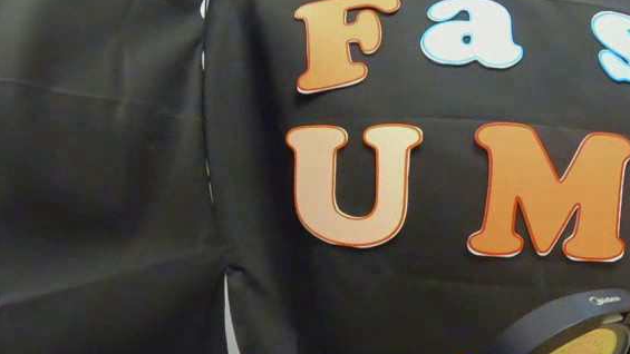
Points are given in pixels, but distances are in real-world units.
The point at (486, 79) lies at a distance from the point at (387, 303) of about 0.64 m.
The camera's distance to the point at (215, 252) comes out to 0.94 m.
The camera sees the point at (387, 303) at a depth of 0.78 m.
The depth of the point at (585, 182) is 0.60 m.
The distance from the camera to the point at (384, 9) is 0.82 m.
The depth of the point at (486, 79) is 0.71 m.
